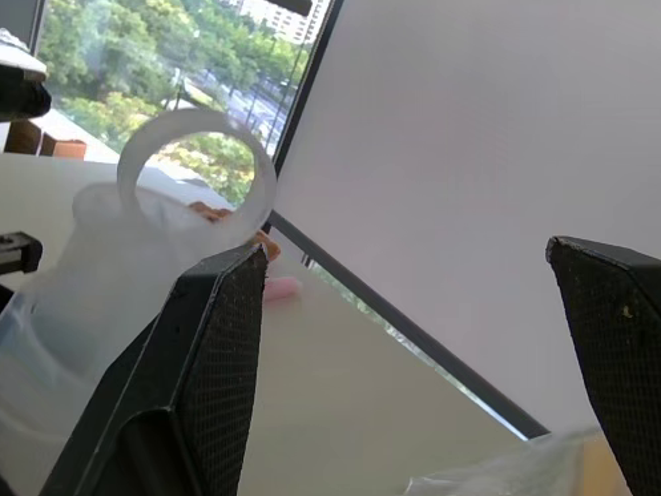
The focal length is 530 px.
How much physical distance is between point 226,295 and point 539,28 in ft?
2.152

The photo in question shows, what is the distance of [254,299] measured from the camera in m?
0.091

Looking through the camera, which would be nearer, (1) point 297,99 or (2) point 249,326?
(2) point 249,326

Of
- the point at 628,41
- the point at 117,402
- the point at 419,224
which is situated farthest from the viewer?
the point at 419,224

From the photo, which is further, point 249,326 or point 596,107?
point 596,107

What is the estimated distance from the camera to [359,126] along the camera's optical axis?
2.600ft

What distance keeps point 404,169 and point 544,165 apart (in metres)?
0.196

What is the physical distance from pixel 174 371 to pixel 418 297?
2.220ft

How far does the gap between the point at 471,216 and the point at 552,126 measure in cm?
14.4

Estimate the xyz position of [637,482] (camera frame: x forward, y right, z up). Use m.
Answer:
(0.072, 0.043, -0.033)

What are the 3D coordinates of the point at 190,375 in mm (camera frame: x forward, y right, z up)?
(65, -17, -16)

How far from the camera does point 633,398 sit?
0.238ft

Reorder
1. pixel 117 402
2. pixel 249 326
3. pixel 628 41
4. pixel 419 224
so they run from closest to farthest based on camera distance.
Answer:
pixel 117 402 < pixel 249 326 < pixel 628 41 < pixel 419 224

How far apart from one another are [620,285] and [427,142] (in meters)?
0.662

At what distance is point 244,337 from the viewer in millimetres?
84

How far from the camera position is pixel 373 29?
2.547 ft

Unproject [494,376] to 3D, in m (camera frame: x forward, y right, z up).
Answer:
(0.647, 0.203, -0.160)

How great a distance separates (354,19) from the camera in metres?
0.799

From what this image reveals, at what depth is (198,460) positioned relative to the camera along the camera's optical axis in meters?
0.065

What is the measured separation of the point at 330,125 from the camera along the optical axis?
2.719ft

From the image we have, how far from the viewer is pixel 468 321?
0.672 meters

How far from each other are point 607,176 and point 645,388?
569 millimetres
